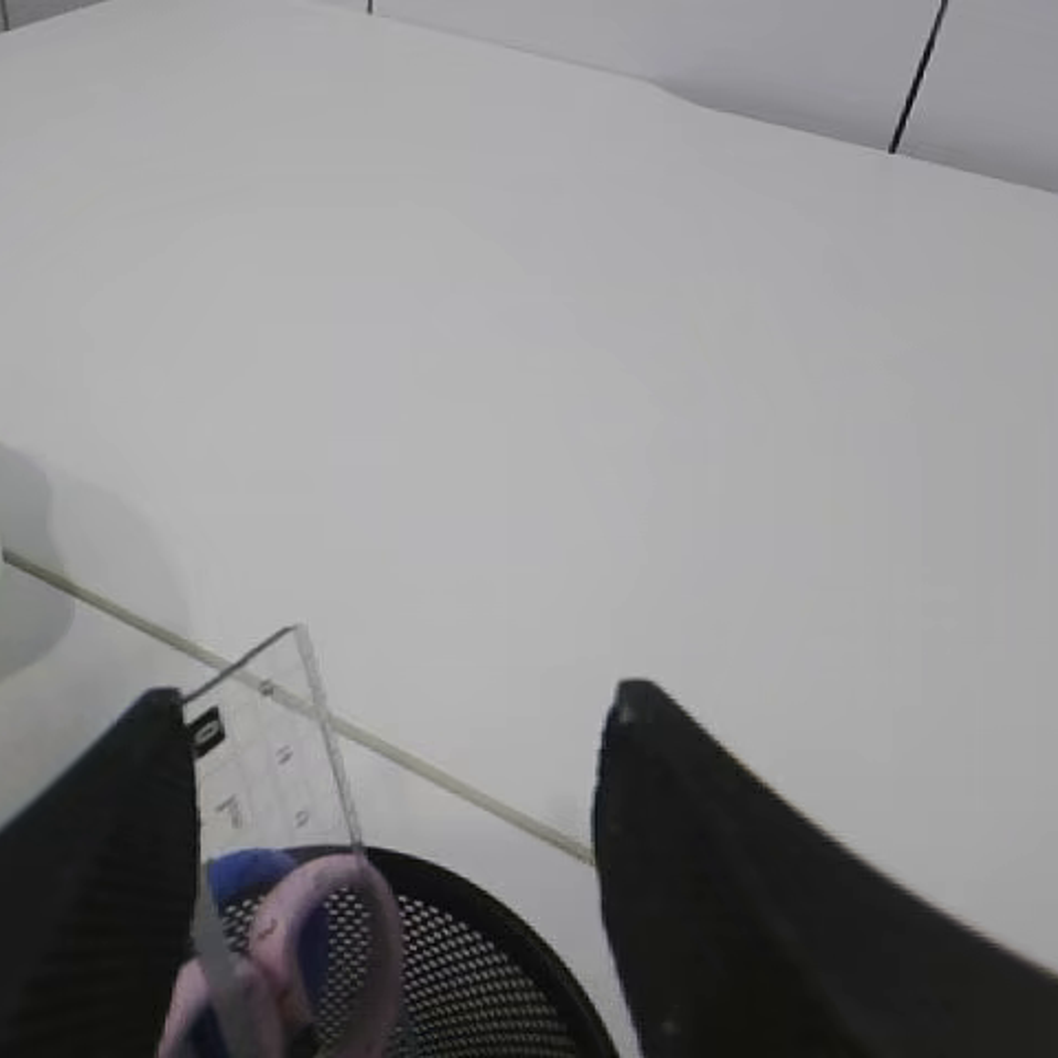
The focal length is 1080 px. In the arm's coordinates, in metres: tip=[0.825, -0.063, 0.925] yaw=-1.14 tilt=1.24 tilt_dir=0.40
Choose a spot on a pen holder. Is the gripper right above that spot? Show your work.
Pen holder: pixel (466, 970)
Going straight down, the gripper lands at: (357, 946)
Gap right in the picture ≈ 0.017 m
Gap up in the picture ≈ 0.002 m
Picture right, in the arm's axes = (cos(yaw), sin(yaw)) = (cos(-1.14), sin(-1.14)) = (0.418, -0.909)
Picture up, in the arm's axes = (-sin(yaw), cos(yaw)) = (0.909, 0.418)
Move = gap right · picture right + gap up · picture up = 0.017 · (0.418, -0.909) + 0.002 · (0.909, 0.418) = (0.009, -0.015) m
Goal = tip + move = (0.825, -0.063) + (0.009, -0.015) = (0.834, -0.078) m
Length of the move = √(0.009² + (-0.015)²) = 0.017 m
Lined up (within 0.02 m)? 0.017 < 0.02, so yes
